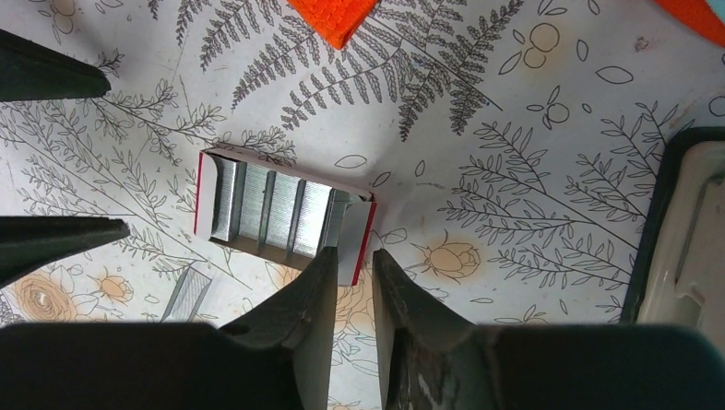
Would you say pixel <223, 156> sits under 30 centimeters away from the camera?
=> yes
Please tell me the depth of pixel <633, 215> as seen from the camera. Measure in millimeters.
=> 138 millimeters
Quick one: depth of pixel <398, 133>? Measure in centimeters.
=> 14.4 centimeters
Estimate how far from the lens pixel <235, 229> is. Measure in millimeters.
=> 169 millimeters
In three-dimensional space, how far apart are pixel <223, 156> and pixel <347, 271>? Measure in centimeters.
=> 6.8 centimeters
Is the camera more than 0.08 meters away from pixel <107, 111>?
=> yes
